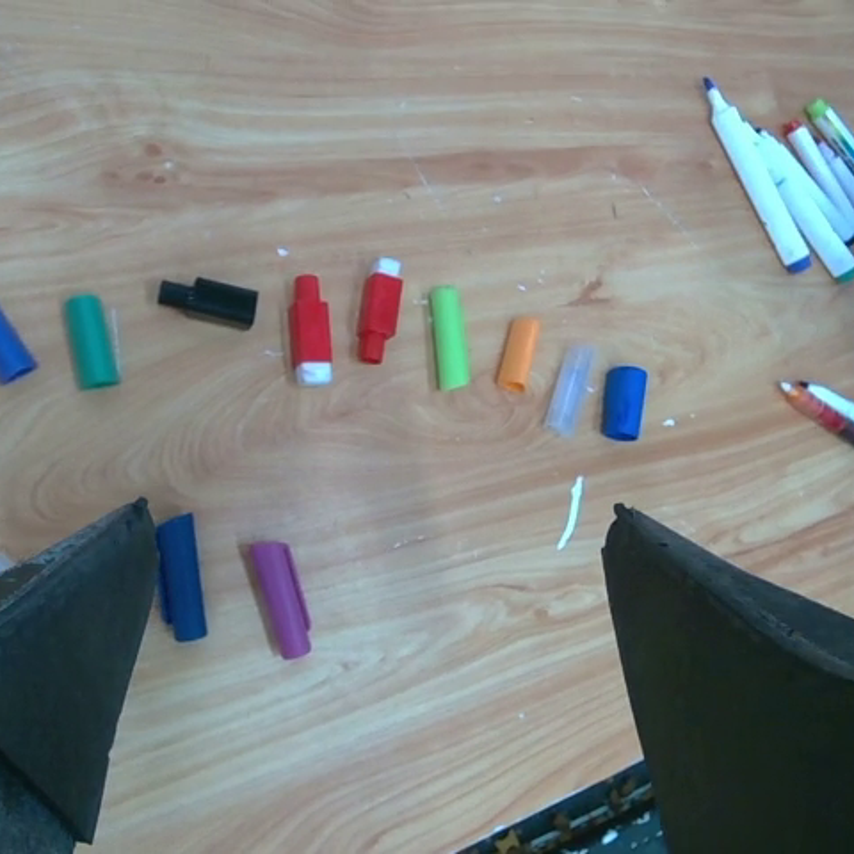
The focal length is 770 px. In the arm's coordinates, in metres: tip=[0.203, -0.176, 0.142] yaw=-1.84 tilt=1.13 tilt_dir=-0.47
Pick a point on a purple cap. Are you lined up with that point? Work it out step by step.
Purple cap: pixel (267, 552)
Where the gripper would land if lowered straight down: (233, 551)
Error right in the picture ≈ 0.009 m
Error up in the picture ≈ 0.000 m
Picture right, in the arm's axes = (cos(yaw), sin(yaw)) = (cos(-1.84), sin(-1.84)) = (-0.266, -0.964)
Picture up, in the arm's axes = (-sin(yaw), cos(yaw)) = (0.964, -0.266)
Move = error right × picture right + error up × picture up = 0.009 × (-0.266, -0.964) + 0.000 × (0.964, -0.266) = (-0.002, -0.009) m
Target = tip + move = (0.203, -0.176) + (-0.002, -0.009) = (0.201, -0.185) m
Length of the move = √((-0.002)² + (-0.009)²) = 0.009 m
Lined up (within 0.02 m)? 0.009 < 0.02, so yes
